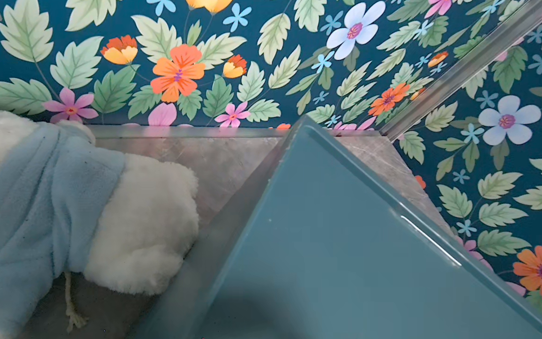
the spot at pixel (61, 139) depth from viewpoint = 226 mm
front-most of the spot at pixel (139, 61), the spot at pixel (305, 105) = The spot at pixel (139, 61)
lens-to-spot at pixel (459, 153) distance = 767 mm
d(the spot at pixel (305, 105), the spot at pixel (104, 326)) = 467 mm
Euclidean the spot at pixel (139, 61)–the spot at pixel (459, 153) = 697 mm
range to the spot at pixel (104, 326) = 256 mm
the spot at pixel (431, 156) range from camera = 806 mm
